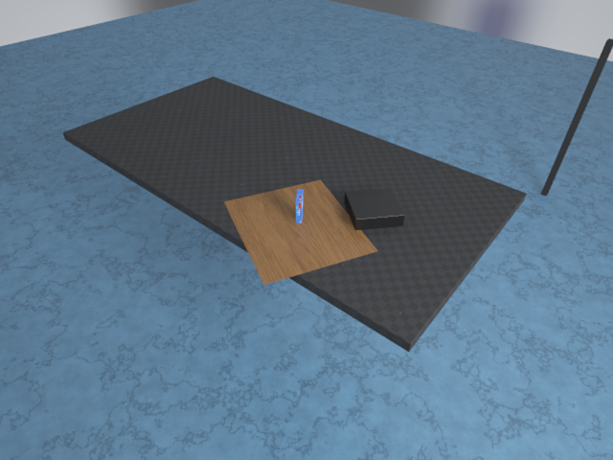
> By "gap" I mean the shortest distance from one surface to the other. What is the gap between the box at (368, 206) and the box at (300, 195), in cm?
11.9
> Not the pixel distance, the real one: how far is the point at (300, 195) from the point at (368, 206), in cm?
17.8
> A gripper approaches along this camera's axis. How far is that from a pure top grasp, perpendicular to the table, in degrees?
50
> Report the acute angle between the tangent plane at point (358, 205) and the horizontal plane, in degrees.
0
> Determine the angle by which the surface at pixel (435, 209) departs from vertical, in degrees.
90
